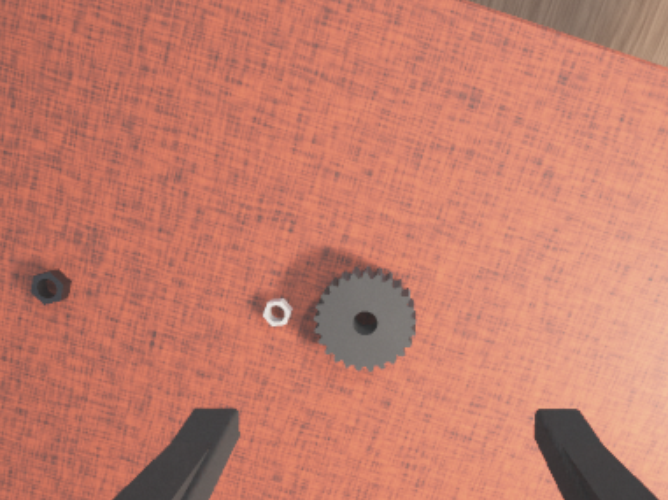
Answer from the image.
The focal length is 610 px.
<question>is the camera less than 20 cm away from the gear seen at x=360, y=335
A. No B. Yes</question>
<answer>A.</answer>
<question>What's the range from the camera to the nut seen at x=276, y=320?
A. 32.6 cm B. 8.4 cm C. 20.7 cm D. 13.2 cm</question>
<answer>A.</answer>
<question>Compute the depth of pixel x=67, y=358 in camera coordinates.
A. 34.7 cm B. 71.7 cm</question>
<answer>A.</answer>
